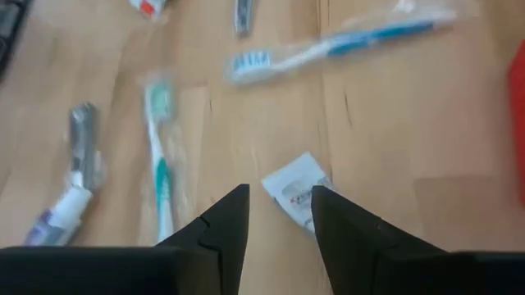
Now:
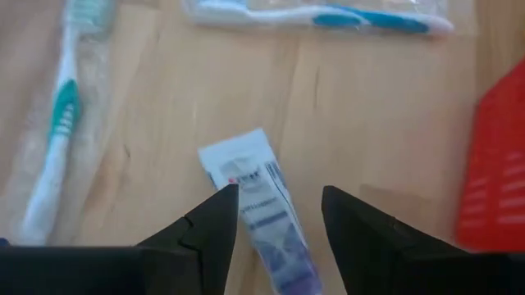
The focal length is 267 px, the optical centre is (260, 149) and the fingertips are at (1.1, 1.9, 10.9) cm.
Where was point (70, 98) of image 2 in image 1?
[164, 171]
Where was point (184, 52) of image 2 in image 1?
[234, 112]
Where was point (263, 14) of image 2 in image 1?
[285, 63]
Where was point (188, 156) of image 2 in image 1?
[256, 189]
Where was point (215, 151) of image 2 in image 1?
[274, 178]
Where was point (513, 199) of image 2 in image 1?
out of view
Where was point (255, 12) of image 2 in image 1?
[278, 64]
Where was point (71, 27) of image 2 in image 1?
[153, 120]
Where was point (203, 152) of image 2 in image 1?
[266, 181]
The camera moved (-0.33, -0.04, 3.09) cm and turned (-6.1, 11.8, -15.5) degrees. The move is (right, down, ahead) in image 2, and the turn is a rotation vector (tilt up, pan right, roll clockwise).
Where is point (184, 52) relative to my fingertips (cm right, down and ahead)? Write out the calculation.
In image 1: (234, 112)
Lens distortion: small
Corrected for the turn = (234, 112) rotated by (6.1, -11.8, 15.5) degrees = (192, 67)
Parallax in y = 67 - 52 = 15 px
Pixels from centre = 67 - 149 = -82 px
Depth = (focal length · move down - pixels from centre · move ahead) / parallax = (267 · (-0.04) - (-82) · 3.09) / 15 = (-10.68 - (-253.38)) / 15 = 242.7 / 15 = 16.2 cm
Right of the camera = (x - centre x) · depth / focal length = (184 - 260) · 16.2 / 267 = -4.6 cm
Down from the camera = (y - centre y) · depth / focal length = (52 - 149) · 16.2 / 267 = -5.9 cm
From the fingertips = (right, down, depth) - fingertips = (-4.6, -5.9, 16.2) - (1.1, 1.9, 10.9) = (-5.7, -7.8, 5.3) cm
Is that point where the fingertips would close? no
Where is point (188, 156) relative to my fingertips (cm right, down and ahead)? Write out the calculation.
In image 1: (256, 189)
Lens distortion: small
Corrected for the turn = (256, 189) rotated by (6.1, -11.8, 15.5) degrees = (194, 151)
Parallax in x = 194 - 188 = 6 px, too small to triangulate
Depth ≈ 14.2 cm
Right of the camera = (x - centre x) · depth / focal length = (188 - 260) · 14.2 / 267 = -3.8 cm
Down from the camera = (y - centre y) · depth / focal length = (156 - 149) · 14.2 / 267 = 0.4 cm
From the fingertips = (right, down, depth) - fingertips = (-3.8, 0.4, 14.2) - (1.1, 1.9, 10.9) = (-4.9, -1.5, 3.3) cm
Is that point where the fingertips would close? no
